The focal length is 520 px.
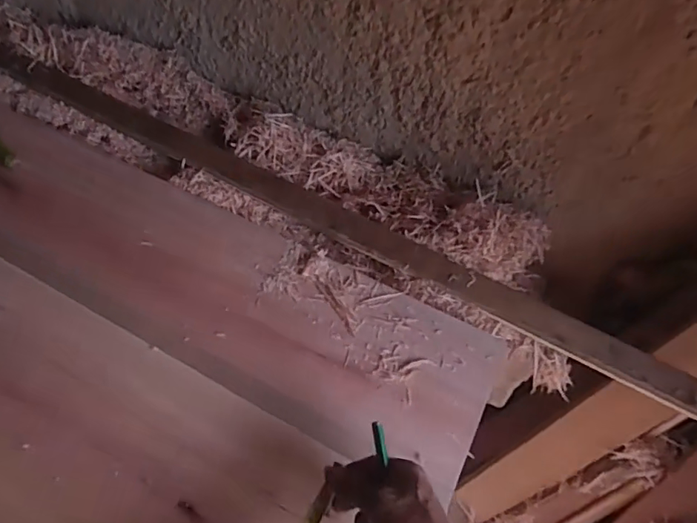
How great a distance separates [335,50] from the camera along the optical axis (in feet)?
2.534

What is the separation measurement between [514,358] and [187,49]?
2.423 feet

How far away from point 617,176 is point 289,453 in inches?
21.85

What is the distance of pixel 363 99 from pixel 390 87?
55 mm

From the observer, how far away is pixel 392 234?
0.753 m

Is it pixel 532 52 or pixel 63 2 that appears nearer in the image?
pixel 532 52

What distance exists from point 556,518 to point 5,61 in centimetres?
129.4

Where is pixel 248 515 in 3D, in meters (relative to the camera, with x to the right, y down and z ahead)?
(-0.101, 0.253, 0.517)

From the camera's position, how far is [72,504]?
1.655 feet

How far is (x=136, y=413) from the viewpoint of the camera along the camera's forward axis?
1.853ft

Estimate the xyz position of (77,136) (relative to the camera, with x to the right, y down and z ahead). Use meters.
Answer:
(-0.461, -0.212, 0.844)

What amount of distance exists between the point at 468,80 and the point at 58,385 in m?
0.644

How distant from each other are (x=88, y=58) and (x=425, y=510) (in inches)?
36.14

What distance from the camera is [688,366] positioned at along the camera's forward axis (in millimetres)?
792

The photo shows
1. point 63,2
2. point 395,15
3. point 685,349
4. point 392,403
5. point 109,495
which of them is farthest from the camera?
point 63,2

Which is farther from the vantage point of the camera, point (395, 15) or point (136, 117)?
point (136, 117)

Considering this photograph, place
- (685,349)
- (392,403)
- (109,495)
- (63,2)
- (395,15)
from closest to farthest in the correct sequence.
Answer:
1. (109,495)
2. (392,403)
3. (395,15)
4. (685,349)
5. (63,2)

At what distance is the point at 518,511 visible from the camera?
1.022 meters

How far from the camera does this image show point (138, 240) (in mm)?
690

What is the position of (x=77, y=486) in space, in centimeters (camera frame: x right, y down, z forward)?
(-27.8, 23.0, 51.6)

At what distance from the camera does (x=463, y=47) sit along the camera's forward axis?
2.242 feet

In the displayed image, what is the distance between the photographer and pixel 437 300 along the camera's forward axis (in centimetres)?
70.9

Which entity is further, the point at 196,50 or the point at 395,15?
the point at 196,50
